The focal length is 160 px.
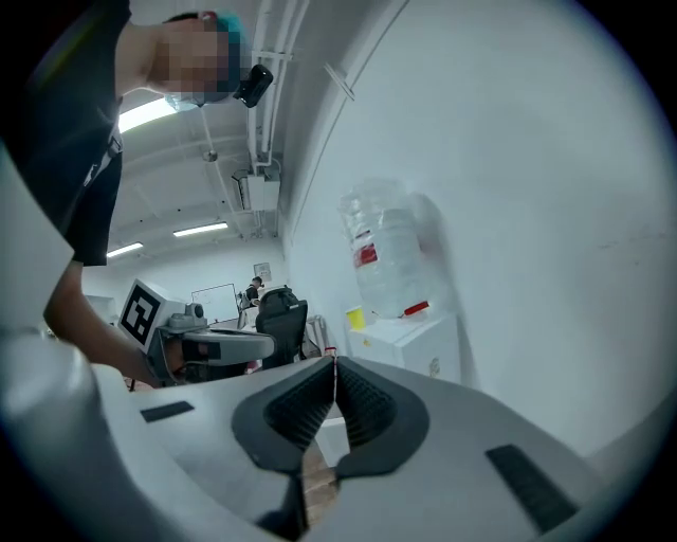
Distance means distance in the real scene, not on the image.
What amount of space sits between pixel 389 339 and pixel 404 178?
606 millimetres

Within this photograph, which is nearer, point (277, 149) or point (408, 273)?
point (408, 273)

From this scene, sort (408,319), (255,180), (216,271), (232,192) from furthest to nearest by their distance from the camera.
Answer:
(216,271) → (232,192) → (255,180) → (408,319)

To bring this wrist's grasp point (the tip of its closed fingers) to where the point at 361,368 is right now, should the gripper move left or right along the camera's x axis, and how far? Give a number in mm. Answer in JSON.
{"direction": "right", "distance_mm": 21}

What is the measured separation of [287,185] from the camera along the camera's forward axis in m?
2.624

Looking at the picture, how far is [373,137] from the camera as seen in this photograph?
0.632m

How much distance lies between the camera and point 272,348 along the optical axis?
0.163 meters

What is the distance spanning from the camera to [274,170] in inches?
85.49

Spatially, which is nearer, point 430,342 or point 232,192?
point 430,342

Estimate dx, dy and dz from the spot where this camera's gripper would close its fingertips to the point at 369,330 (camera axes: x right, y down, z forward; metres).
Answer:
(0.110, 0.123, 0.401)

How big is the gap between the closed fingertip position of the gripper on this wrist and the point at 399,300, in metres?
0.413

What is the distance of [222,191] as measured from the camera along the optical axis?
2.617m

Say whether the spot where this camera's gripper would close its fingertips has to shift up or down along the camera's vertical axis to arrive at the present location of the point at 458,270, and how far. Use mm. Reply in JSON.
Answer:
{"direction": "up", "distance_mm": 76}

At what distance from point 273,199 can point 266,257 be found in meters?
2.194

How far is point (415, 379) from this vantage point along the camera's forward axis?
70 mm

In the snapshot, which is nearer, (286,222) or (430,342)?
(430,342)

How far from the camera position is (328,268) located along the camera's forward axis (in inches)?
60.94

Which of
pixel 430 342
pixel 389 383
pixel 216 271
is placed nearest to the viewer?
pixel 389 383

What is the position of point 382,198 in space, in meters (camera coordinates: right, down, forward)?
(0.141, -0.255, 0.473)

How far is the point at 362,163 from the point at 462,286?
0.782 meters

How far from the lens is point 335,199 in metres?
1.134

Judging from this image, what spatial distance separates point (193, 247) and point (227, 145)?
129.41 inches

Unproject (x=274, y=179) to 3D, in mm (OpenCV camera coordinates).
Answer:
(-1016, -1556, 2199)

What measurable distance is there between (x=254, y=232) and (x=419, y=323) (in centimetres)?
481.7

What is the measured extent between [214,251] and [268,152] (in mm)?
3561

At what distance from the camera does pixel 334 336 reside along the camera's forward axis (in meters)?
1.730

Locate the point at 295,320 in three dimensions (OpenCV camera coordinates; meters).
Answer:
(-0.313, 0.312, 1.120)
